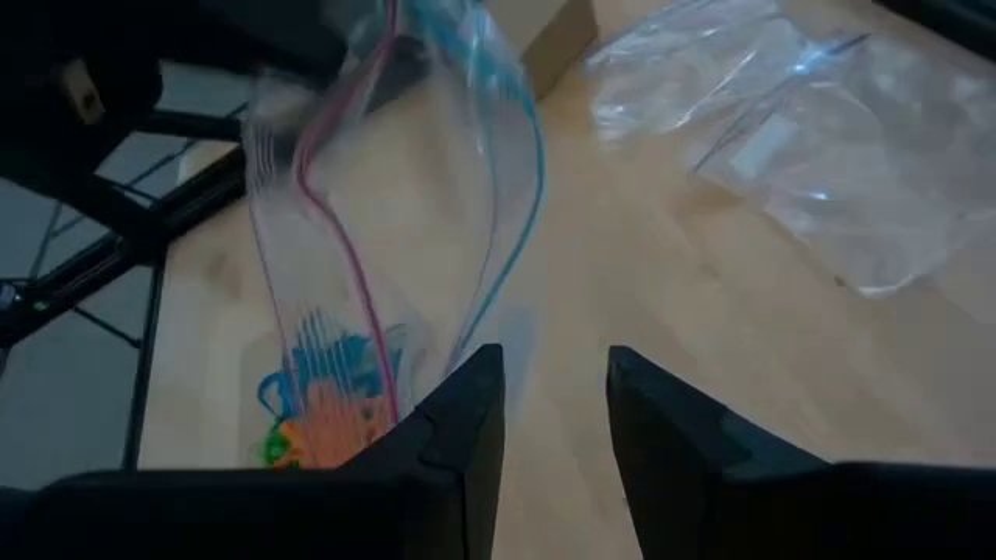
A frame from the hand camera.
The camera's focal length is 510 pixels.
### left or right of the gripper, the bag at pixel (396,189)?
left

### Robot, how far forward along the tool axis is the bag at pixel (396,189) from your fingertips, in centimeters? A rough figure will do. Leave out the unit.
40

